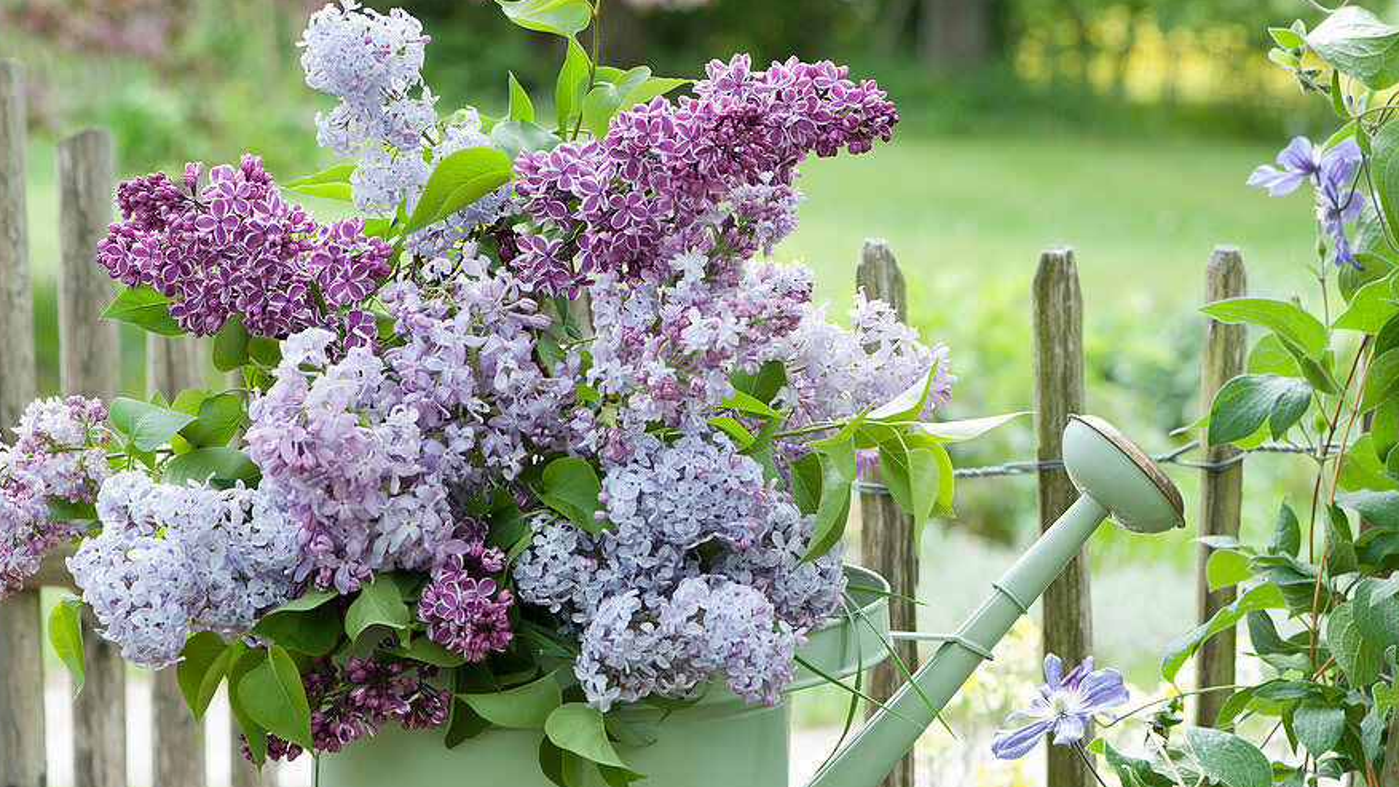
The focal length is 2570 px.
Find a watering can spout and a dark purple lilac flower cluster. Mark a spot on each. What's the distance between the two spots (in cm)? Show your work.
Watering can spout: at (983, 629), depth ≈ 134.4 cm
Dark purple lilac flower cluster: at (691, 170), depth ≈ 117.8 cm
Gap across the image ≈ 26.5 cm
Depth gap = 134.4 - 117.8 = 16.6 cm
Straight-line distance = sqrt(gap across the image^2 + depth gap^2) = sqrt(26.5^2 + 16.6^2) = 31.3 cm
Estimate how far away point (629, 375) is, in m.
1.19
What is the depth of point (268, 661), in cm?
118.1
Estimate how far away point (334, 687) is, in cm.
121.2
